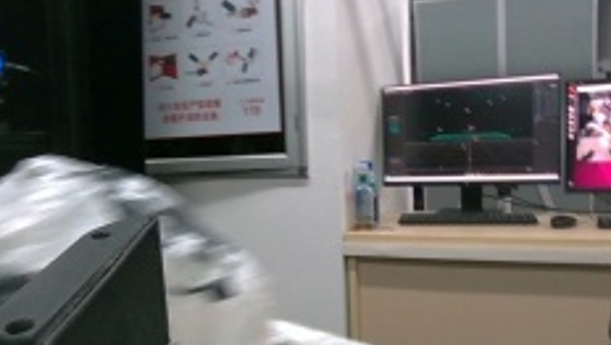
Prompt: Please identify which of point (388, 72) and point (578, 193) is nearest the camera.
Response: Point (578, 193).

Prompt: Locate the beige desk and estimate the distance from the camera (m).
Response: (467, 288), 1.54 m

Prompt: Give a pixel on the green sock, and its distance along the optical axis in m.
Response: I can't spot any green sock.

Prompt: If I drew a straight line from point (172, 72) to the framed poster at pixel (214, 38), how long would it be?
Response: Around 0.17 m.

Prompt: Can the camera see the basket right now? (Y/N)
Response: N.

